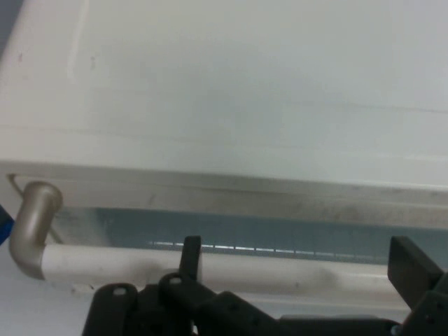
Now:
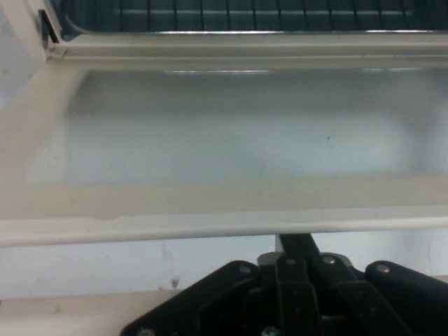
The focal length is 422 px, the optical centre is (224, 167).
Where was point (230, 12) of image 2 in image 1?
[238, 250]
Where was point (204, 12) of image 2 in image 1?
[215, 246]
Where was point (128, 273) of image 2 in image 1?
out of view
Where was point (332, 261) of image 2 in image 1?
on the gripper
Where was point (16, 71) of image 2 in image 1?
[63, 288]
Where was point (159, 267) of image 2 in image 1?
out of view
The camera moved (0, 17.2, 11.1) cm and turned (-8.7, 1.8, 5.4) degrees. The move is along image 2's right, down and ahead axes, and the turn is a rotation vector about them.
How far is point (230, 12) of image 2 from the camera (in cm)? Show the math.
Match in image 1: (238, 250)
Lens distortion: small
With the camera's turn undone = (238, 250) rotated by (8.7, -1.8, -5.4) degrees = (229, 184)
Parallax in y = 184 - 12 = 172 px
Pixels from centre = 184 - 167 = 17 px
Depth = (focal length * move down - pixels from centre * move ahead) / parallax = (422 * 17.2 - 17 * 11.1) / 172 = (7258.4 - 188.7) / 172 = 7069.7 / 172 = 41.1 cm
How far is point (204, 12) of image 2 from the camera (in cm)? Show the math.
Match in image 1: (215, 246)
Lens distortion: small
With the camera's turn undone = (215, 246) rotated by (8.7, -1.8, -5.4) degrees = (206, 182)
Parallax in y = 182 - 12 = 170 px
Pixels from centre = 182 - 167 = 15 px
Depth = (focal length * move down - pixels from centre * move ahead) / parallax = (422 * 17.2 - 15 * 11.1) / 170 = (7258.4 - 166.5) / 170 = 7091.9 / 170 = 41.7 cm
